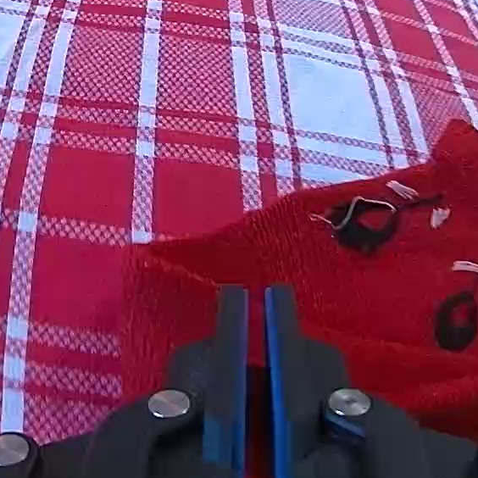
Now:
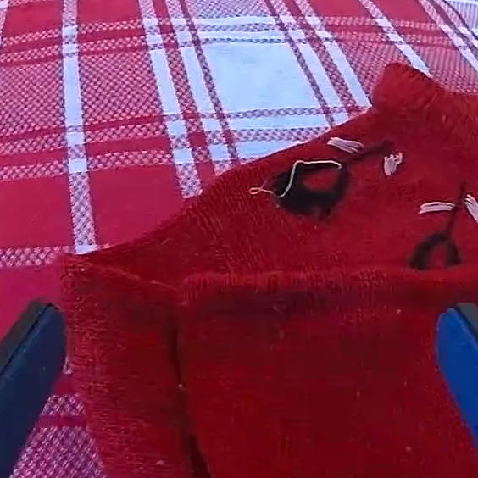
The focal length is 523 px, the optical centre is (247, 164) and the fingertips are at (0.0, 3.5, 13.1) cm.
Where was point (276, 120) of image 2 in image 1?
[341, 148]
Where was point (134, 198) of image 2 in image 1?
[197, 195]
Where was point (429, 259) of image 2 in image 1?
[453, 313]
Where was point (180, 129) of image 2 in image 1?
[250, 135]
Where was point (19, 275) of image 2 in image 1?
[71, 247]
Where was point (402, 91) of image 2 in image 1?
[462, 149]
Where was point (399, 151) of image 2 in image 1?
[447, 206]
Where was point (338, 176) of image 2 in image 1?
[390, 219]
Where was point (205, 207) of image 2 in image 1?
[266, 222]
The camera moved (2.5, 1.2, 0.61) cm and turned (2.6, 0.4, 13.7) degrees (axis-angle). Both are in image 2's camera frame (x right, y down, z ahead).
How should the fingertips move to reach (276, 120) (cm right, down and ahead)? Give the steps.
In image 1: (341, 148)
Lens distortion: small
Without the rotation = (341, 148) rotated by (-2.6, -0.4, -13.7) degrees = (334, 150)
Disparity in x = 334 − 276 = 58 px
Pixels from centre = 334 − 247 = 87 px
Depth = (focal length × move right − pixels from centre × move ahead) ÷ disparity = (523 × 2.5 − 87 × 0.61) ÷ 58 = (1307.5 − 53.07) ÷ 58 = 1254.43 ÷ 58 = 21.6 cm
Right of the camera = (x − centre x) × depth ÷ focal length = (276 − 247) × 21.6 ÷ 523 = 1.2 cm
Down from the camera = (y − centre y) × depth ÷ focal length = (120 − 164) × 21.6 ÷ 523 = -1.8 cm
From the fingertips = (right, down, depth) − fingertips = (1.2, -1.8, 21.6) − (0.0, 3.5, 13.1) = (1.2, -5.3, 8.5) cm
Between the fingers? no
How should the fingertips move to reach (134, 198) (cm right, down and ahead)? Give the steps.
In image 1: (197, 195)
Lens distortion: small
Without the rotation = (197, 195) rotated by (-2.6, -0.4, -13.7) degrees = (205, 230)
Disparity in x = 205 − 134 = 71 px
Pixels from centre = 205 − 247 = -42 px
Depth = (focal length × move right − pixels from centre × move ahead) ÷ disparity = (523 × 2.5 − (-42) × 0.61) ÷ 71 = (1307.5 − (-25.62)) ÷ 71 = 1333.12 ÷ 71 = 18.8 cm
Right of the camera = (x − centre x) × depth ÷ focal length = (134 − 247) × 18.8 ÷ 523 = -4.1 cm
Down from the camera = (y − centre y) × depth ÷ focal length = (198 − 164) × 18.8 ÷ 523 = 1.2 cm
From the fingertips = (right, down, depth) − fingertips = (-4.1, 1.2, 18.8) − (0.0, 3.5, 13.1) = (-4.1, -2.3, 5.7) cm
Between the fingers? no
